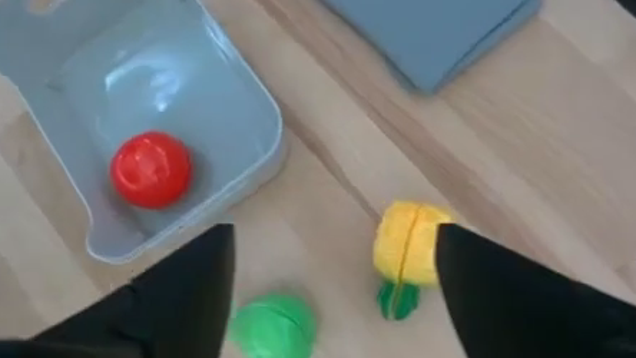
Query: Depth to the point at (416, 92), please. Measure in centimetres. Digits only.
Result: 33.1
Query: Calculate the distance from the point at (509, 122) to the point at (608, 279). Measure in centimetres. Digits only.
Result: 11.8
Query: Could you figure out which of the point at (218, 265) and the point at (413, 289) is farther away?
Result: point at (413, 289)
